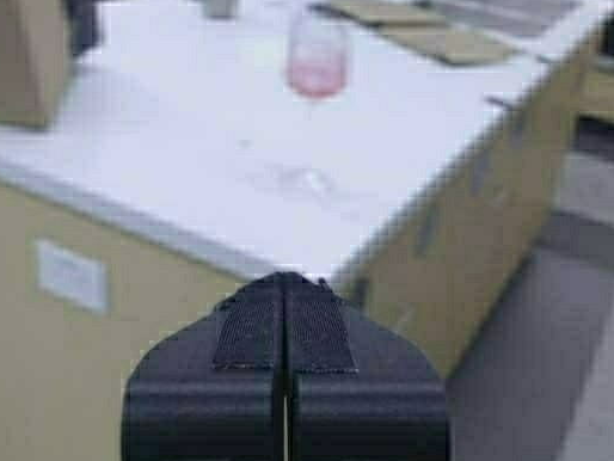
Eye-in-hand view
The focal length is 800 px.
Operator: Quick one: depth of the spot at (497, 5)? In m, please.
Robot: Roughly 2.590 metres.
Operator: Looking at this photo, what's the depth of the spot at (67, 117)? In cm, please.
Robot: Roughly 117.9 centimetres.
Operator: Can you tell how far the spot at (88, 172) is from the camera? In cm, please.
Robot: Roughly 102.5 centimetres.
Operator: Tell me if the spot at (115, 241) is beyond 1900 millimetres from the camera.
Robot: No.
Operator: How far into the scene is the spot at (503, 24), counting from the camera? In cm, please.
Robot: Roughly 216.8 centimetres.
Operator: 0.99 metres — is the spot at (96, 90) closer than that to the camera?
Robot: No.
